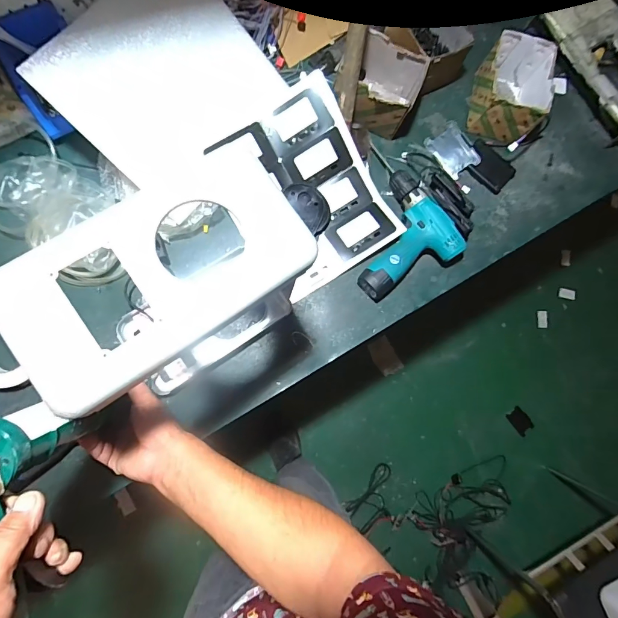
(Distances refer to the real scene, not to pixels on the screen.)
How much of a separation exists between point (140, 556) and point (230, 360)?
934 millimetres

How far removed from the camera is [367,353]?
4.420ft

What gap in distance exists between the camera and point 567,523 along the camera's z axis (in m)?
1.335

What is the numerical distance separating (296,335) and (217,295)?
32.7 centimetres

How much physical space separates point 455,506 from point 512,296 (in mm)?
777

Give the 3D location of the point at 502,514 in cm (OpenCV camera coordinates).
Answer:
(68.7, 72.8, 133.5)

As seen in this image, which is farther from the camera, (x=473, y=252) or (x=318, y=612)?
(x=473, y=252)

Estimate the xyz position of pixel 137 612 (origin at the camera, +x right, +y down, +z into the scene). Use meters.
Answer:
(-0.512, 0.908, 1.124)

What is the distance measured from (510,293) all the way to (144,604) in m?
1.562

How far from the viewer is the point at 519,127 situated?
67.5 cm

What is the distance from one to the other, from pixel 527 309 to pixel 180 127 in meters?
1.330

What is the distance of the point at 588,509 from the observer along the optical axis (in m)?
1.347

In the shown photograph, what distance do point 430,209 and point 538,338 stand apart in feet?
3.462

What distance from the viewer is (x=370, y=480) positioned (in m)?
1.305

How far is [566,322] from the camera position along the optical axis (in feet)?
4.641

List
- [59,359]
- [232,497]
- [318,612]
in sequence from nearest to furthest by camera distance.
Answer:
[59,359] < [318,612] < [232,497]

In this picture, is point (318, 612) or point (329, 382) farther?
point (329, 382)

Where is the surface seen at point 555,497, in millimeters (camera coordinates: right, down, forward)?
(901, 690, 1374)

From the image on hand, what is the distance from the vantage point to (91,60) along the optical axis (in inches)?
20.68

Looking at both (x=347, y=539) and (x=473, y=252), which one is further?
(x=473, y=252)

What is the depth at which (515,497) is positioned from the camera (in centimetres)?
134.8

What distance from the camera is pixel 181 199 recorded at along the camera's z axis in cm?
33.8

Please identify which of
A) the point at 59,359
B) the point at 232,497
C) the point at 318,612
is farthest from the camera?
the point at 232,497
